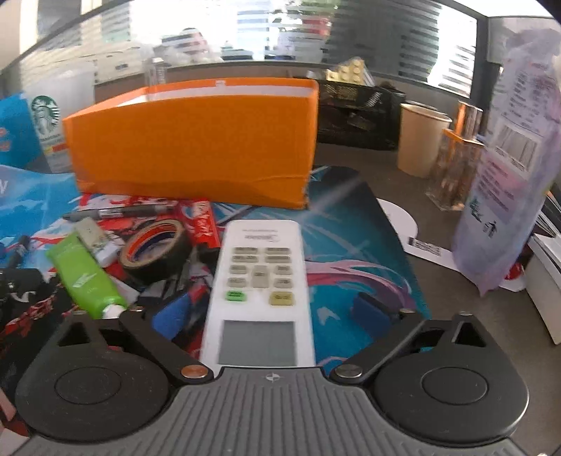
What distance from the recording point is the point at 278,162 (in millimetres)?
213

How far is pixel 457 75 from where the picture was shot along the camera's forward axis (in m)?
0.367

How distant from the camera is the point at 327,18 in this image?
0.360m

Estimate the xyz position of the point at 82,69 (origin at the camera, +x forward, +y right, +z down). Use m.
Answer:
(0.277, -0.305, -0.264)

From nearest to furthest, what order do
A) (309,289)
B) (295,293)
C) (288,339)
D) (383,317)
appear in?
(383,317) → (288,339) → (295,293) → (309,289)

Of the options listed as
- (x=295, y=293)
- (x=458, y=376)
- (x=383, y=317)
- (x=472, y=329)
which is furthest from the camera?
(x=295, y=293)

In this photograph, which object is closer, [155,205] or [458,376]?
[458,376]

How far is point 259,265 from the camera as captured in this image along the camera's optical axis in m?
0.162

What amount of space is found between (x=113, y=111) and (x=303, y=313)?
0.801 feet

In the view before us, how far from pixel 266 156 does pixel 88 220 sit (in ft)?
0.604

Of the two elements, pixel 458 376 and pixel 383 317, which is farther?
pixel 383 317

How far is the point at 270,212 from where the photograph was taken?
23.8cm

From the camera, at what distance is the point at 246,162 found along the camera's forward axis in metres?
0.217

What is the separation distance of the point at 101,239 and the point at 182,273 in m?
0.087

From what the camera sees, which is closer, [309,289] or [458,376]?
[458,376]

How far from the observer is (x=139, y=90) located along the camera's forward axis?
346 millimetres

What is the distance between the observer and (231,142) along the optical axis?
207mm

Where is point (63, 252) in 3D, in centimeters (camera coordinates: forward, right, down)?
(16.8, -17.3, 1.6)

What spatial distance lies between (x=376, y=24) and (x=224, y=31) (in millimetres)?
297

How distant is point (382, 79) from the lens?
41.1 centimetres

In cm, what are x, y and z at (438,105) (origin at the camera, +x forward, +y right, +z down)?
(41.1, 34.6, -26.2)

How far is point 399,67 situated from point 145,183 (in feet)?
1.617

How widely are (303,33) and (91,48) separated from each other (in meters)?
0.524
